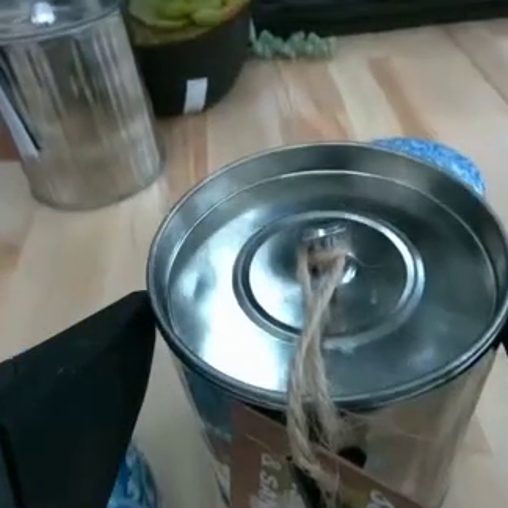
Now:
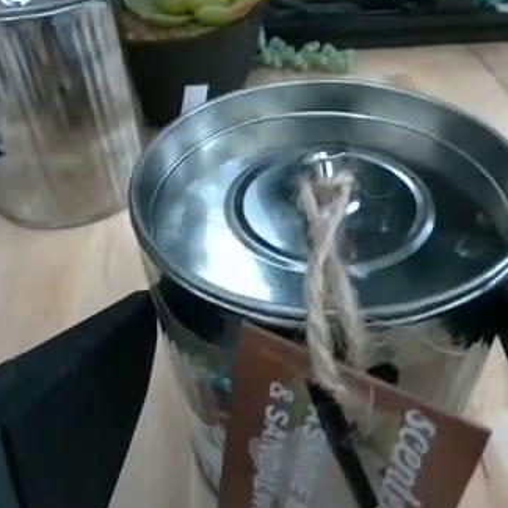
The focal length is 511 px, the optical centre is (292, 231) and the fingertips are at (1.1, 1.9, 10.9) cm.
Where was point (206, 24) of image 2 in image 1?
[202, 25]
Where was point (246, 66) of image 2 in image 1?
[240, 60]
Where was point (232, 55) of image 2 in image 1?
[227, 52]
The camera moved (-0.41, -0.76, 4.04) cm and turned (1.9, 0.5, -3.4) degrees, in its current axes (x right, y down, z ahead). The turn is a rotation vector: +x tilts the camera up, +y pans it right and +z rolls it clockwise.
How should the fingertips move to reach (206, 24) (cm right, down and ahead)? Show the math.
Same point in image 1: (202, 25)
Lens distortion: small
Corrected for the turn = (202, 25) rotated by (-1.9, -0.5, 3.4) degrees = (210, 39)
Shift in y = 39 - 24 = 15 px
Pixels from centre = 39 - 231 = -192 px
Depth = (focal length * move down - pixels from centre * move ahead) / shift = (511 * (-0.76) - (-192) * 4.04) / 15 = (-388.36 - (-775.68)) / 15 = 387.32 / 15 = 25.8 cm
Right of the camera = (x - centre x) * depth / focal length = (206 - 292) * 25.8 / 511 = -4.3 cm
Down from the camera = (y - centre y) * depth / focal length = (24 - 231) * 25.8 / 511 = -10.5 cm
Offset = (right, down, depth) - fingertips = (-4.3, -10.5, 25.8) - (1.1, 1.9, 10.9) = (-5.4, -12.4, 14.9) cm
Between the fingers? no
